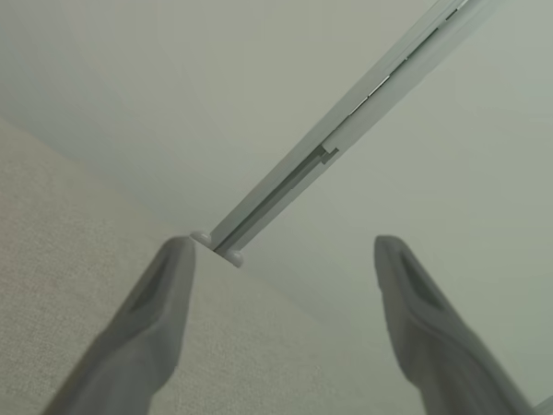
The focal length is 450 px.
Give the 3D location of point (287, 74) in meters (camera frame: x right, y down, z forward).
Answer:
(0.017, -0.198, 0.675)

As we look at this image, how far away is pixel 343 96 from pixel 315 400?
46.4 cm

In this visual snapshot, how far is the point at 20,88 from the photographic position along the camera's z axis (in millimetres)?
632

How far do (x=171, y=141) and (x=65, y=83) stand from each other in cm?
16.4

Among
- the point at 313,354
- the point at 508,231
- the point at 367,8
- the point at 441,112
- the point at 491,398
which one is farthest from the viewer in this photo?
the point at 508,231

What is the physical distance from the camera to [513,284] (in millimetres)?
946

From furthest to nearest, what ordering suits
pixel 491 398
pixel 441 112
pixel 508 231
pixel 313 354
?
pixel 508 231 → pixel 441 112 → pixel 313 354 → pixel 491 398

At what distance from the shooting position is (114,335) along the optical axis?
80mm

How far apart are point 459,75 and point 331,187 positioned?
27.4 cm

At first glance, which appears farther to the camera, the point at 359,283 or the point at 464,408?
the point at 359,283

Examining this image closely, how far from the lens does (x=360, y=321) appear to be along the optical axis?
94.6 cm

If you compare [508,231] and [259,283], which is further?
[508,231]

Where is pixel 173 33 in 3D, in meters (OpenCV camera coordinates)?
(-0.139, -0.237, 0.625)

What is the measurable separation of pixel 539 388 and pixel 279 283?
806 millimetres

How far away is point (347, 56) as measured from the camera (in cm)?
67.5

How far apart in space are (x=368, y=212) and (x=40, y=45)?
0.571 meters

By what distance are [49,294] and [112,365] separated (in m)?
0.229

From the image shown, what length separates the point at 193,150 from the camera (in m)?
0.714

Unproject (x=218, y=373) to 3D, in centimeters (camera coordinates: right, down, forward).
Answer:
(-4.2, 12.2, 33.1)

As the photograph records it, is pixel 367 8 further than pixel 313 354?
Yes

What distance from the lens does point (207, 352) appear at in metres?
0.341

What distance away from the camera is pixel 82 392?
69 mm

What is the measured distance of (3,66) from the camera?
615mm
